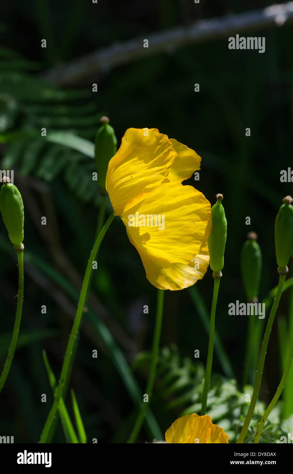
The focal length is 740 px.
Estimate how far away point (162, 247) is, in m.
0.286
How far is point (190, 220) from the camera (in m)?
0.281
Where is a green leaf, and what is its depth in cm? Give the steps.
Location: (78, 419)
Edges: (71, 388), (83, 442)
Apparent size = √((83 − 71)² + (442 − 388)²) = 55 px
Physical size ≈ 2.4 cm
Depth = focal length × physical size / apparent size = 740 × 2.4 / 55 = 32.3 cm
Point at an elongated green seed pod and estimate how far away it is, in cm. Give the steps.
Location: (217, 237)
Edges: (215, 277), (220, 194)
Apparent size = √((220 − 215)² + (277 − 194)²) = 83 px
Physical size ≈ 3.1 cm
Depth = focal length × physical size / apparent size = 740 × 3.1 / 83 = 27.6 cm
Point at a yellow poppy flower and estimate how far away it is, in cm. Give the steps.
Location: (161, 206)
Edges: (137, 128), (185, 286)
Apparent size = √((185 − 137)² + (286 − 128)²) = 165 px
Physical size ≈ 6.3 cm
Depth = focal length × physical size / apparent size = 740 × 6.3 / 165 = 28.3 cm
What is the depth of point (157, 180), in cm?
28.2
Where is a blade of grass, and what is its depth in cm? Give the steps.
Location: (61, 405)
Edges: (42, 351), (74, 443)
Apparent size = √((74 − 42)² + (443 − 351)²) = 97 px
Physical size ≈ 4.0 cm
Depth = focal length × physical size / apparent size = 740 × 4.0 / 97 = 30.5 cm
